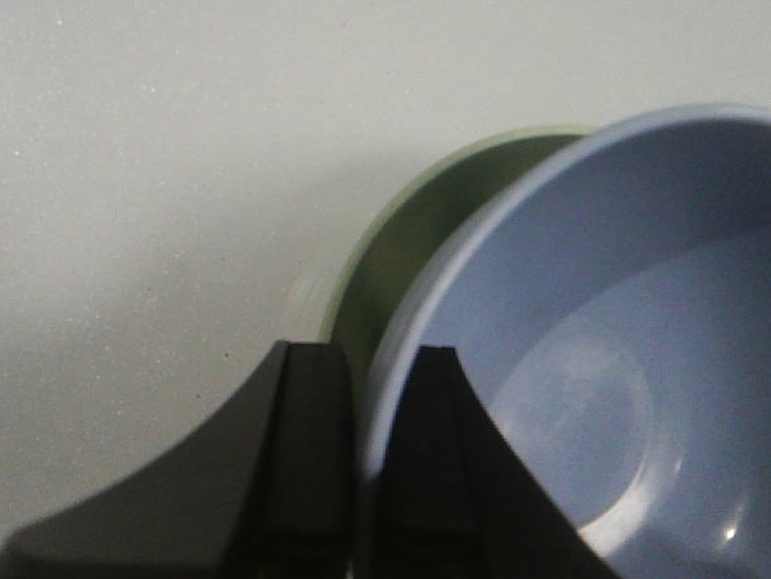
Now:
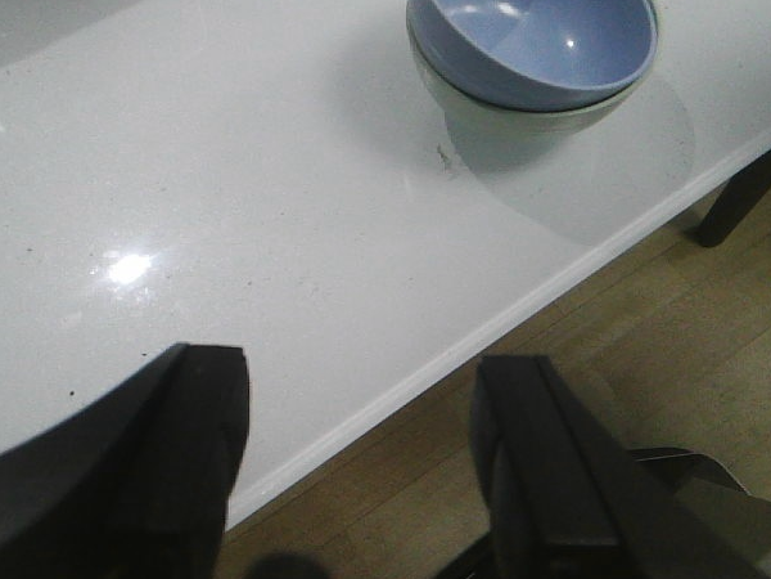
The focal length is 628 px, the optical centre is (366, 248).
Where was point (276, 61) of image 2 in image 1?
[10, 303]
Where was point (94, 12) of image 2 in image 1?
out of view
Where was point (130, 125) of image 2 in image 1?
out of view
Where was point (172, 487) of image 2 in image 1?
on the gripper
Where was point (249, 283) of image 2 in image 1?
out of view
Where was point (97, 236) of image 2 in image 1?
out of view
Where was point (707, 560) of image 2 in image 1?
on the gripper
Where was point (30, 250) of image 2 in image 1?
out of view
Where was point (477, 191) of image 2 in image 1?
out of view
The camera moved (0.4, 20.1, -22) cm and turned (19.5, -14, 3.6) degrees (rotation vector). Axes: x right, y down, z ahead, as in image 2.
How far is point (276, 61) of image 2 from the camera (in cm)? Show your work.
In image 1: (10, 303)
Lens distortion: small
Corrected for the turn = (10, 303) rotated by (-19.5, 14, -3.6) degrees = (180, 535)
Parallax in y = 535 - 61 = 474 px
Pixels from centre = 535 - 248 = 287 px
Depth = (focal length * move down - pixels from centre * move ahead) / parallax = (628 * 20.1 - 287 * (-22)) / 474 = (12622.8 - (-6314)) / 474 = 18936.8 / 474 = 40.0 cm
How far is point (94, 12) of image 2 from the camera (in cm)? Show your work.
In image 1: out of view, so can't triangulate
Depth ~ 42.5 cm
